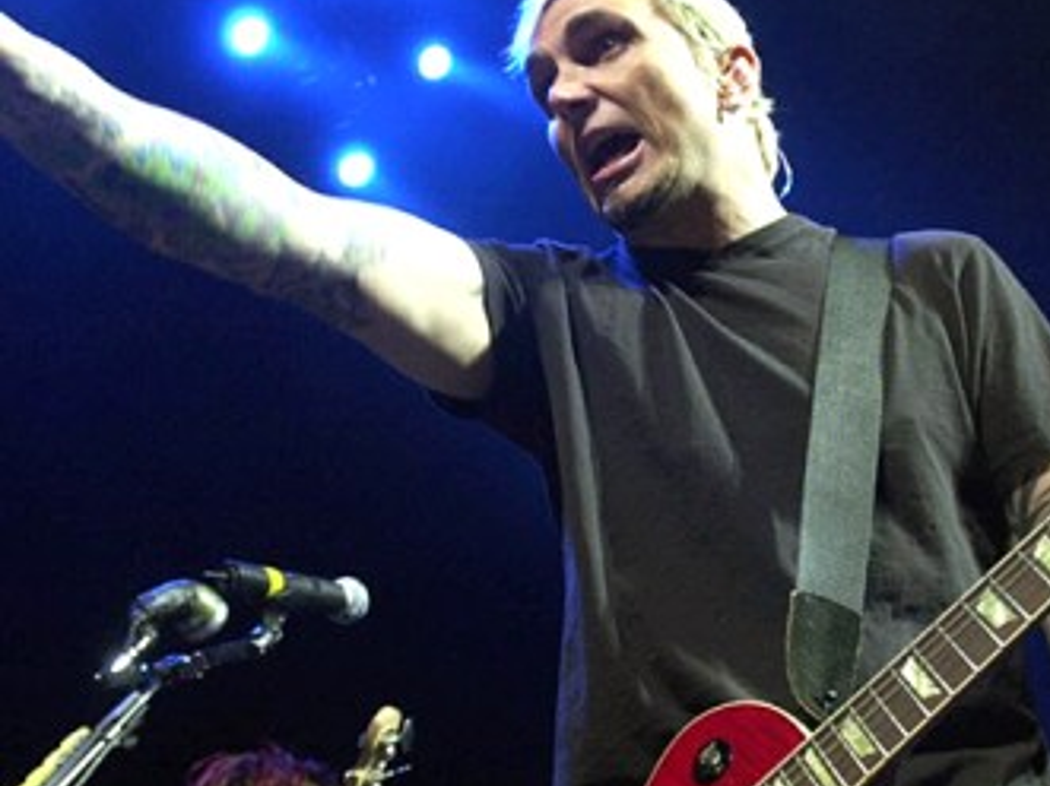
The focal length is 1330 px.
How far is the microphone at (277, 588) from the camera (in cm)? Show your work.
Edge pixels: (204, 579), (370, 602)
Physical size across the view ≈ 34.1 cm
Apparent size = √((370 - 204)² + (602 - 579)²) = 168 px
Depth = focal length · physical size / apparent size = 1330 · 34.1 / 168 = 270.0 cm
